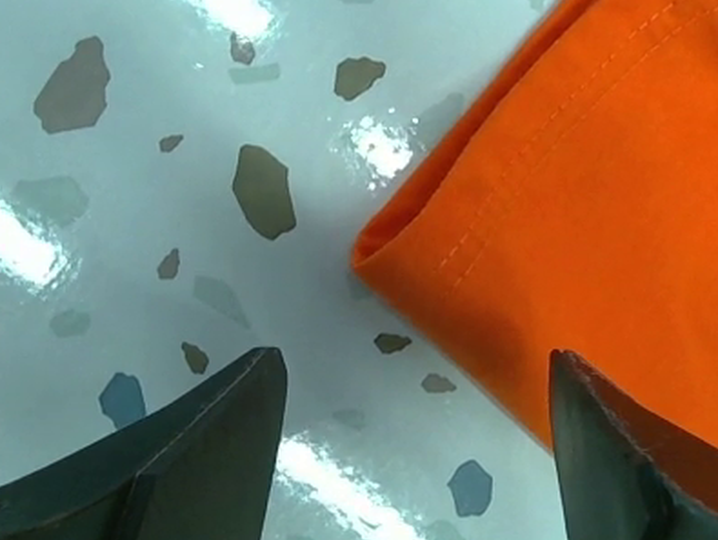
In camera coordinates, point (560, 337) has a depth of 17 centimeters.
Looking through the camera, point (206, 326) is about 16 centimeters away.
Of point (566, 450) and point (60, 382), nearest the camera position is point (566, 450).
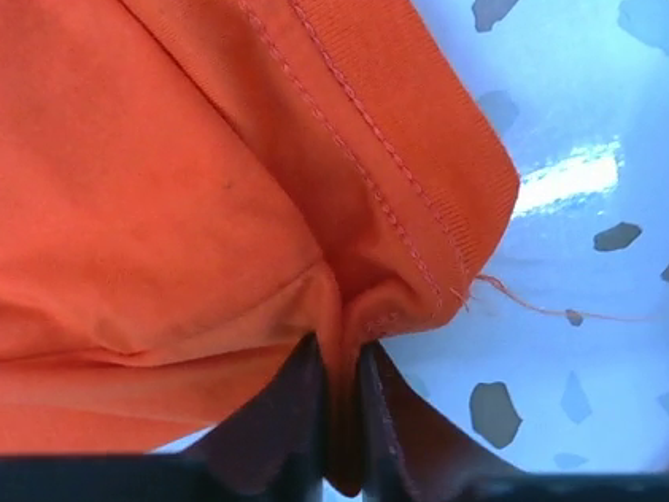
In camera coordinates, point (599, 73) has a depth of 13 centimeters.
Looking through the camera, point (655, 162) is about 13 centimeters away.
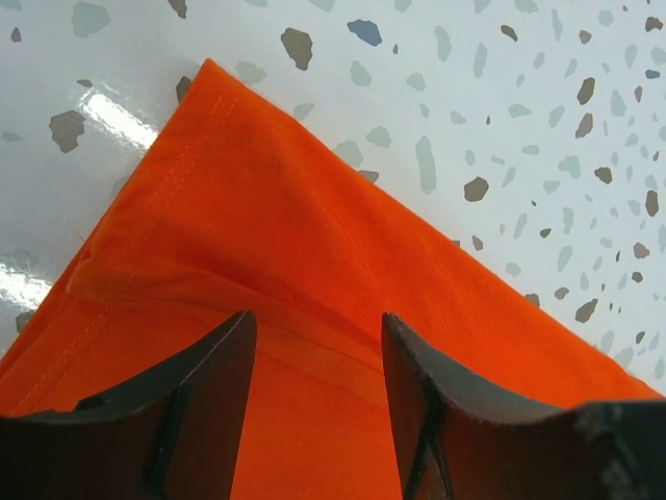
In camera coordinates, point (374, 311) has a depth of 22 centimeters.
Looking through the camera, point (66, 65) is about 16 centimeters away.
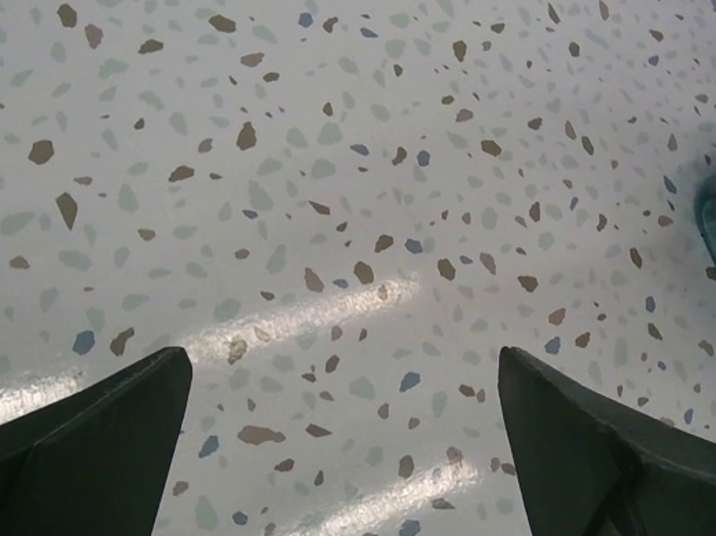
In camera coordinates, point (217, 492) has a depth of 34 centimeters.
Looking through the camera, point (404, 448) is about 38 centimeters away.
